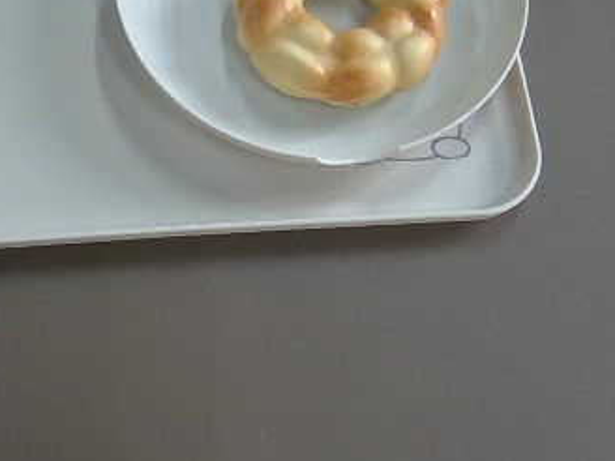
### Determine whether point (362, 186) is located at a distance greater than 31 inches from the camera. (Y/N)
N

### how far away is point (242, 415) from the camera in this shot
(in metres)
about 0.370 metres

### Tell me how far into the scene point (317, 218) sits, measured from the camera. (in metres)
about 0.404 metres

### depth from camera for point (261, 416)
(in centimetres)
about 37.1 centimetres

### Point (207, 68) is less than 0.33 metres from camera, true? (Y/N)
N

